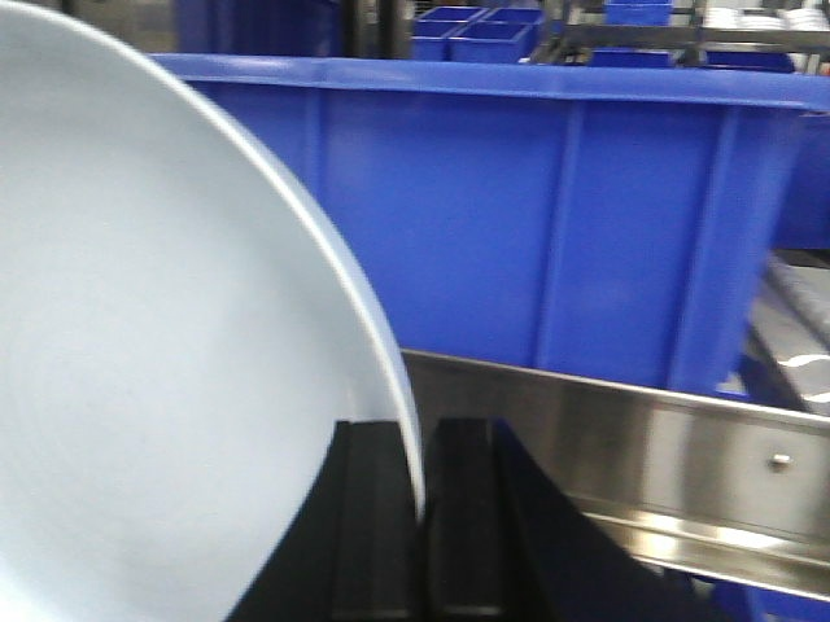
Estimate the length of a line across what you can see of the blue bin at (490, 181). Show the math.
Real span ≈ 15.5 cm
Endpoints: (485, 357), (494, 66)
Apparent span = √((494 - 485)² + (357 - 66)²) = 291 px
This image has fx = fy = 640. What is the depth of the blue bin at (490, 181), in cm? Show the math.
Distance from the camera = focal length × real span / apparent span = 640 × 15.5 / 291 = 34.1 cm
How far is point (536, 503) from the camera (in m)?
0.086
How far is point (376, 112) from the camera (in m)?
0.332
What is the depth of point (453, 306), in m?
0.358
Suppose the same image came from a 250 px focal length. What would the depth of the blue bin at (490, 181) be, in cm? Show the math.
Distance from the camera = focal length × real span / apparent span = 250 × 15.5 / 291 = 13.3 cm
